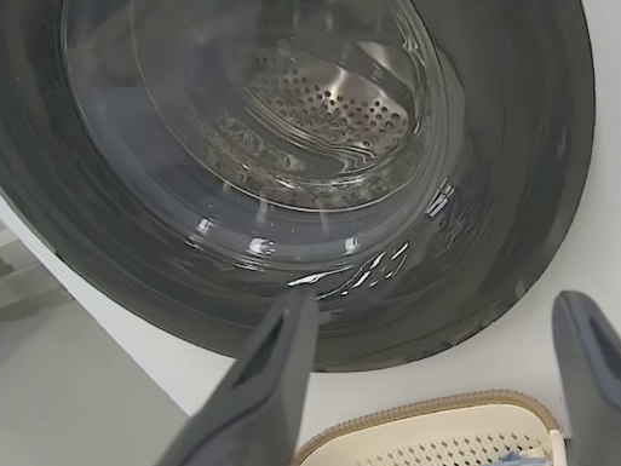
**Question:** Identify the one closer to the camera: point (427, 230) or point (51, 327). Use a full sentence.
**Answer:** For point (427, 230) versus point (51, 327), closer to the camera is point (427, 230).

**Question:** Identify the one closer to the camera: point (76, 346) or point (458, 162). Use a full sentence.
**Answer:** For point (76, 346) versus point (458, 162), closer to the camera is point (458, 162).

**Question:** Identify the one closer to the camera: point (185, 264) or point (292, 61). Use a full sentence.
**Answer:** For point (185, 264) versus point (292, 61), closer to the camera is point (292, 61).

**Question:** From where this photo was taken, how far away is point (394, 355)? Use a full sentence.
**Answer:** The distance between the lens and point (394, 355) is 19.6 in.

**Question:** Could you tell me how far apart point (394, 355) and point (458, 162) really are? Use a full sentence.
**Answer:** In the real scene, point (394, 355) and point (458, 162) are separated by 6.9 in, point to point.

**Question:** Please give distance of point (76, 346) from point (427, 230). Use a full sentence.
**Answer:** Point (76, 346) and point (427, 230) are 46.3 in apart.

